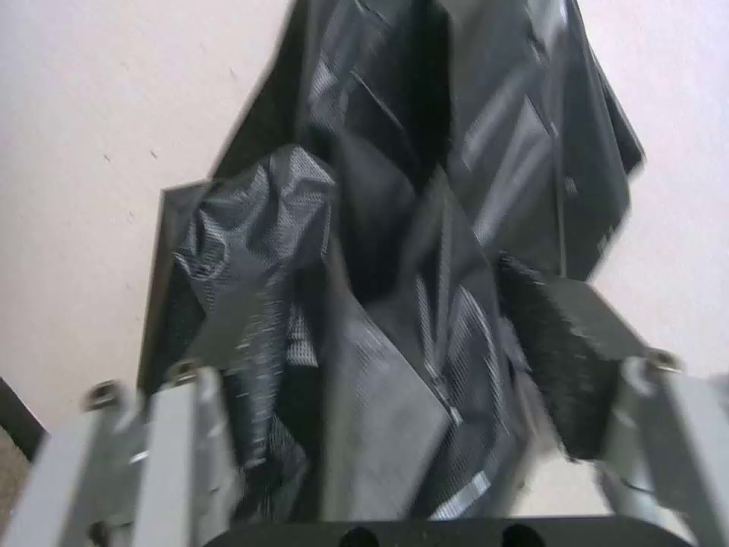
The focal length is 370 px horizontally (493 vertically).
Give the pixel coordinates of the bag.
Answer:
[395,228]

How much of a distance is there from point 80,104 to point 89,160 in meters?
0.047

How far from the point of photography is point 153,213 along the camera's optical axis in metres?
0.413

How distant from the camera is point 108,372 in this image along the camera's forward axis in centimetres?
49.2

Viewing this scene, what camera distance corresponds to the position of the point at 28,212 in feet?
1.583

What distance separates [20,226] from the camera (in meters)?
0.494

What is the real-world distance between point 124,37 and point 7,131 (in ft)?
0.750

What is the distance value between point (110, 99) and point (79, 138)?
6.7 cm

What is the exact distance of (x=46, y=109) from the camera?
43.5cm

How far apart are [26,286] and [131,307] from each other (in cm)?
20.0

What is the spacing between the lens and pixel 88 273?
0.469m

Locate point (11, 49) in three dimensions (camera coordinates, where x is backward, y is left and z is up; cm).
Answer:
(-43.5, 42.7, 20.2)

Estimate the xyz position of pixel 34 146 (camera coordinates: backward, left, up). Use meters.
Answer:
(-0.454, 0.418, 0.120)

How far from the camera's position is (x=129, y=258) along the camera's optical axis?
0.439 meters

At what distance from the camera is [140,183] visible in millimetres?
411
